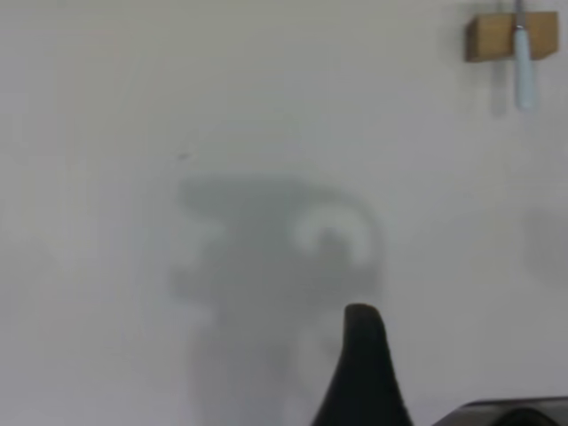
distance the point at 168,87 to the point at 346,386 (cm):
39.4
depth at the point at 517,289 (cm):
44.0
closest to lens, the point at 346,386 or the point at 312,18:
point at 346,386
